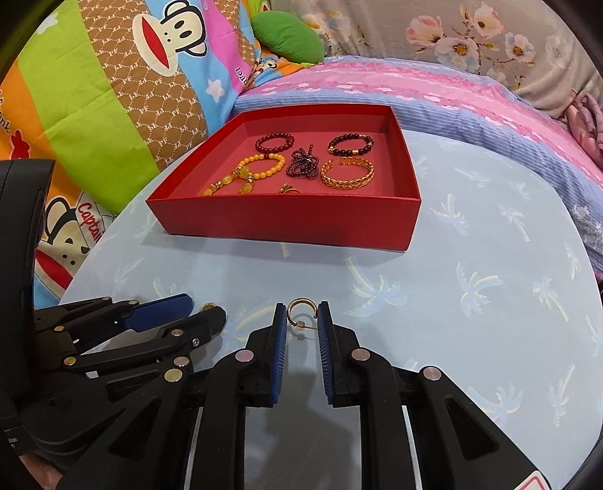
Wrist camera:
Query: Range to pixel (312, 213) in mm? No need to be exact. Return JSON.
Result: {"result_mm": 159}
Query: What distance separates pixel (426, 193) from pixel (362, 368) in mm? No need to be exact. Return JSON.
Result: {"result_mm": 202}
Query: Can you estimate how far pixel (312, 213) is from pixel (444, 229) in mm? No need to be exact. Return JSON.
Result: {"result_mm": 119}
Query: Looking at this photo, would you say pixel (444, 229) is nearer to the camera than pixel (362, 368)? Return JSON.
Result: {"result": false}
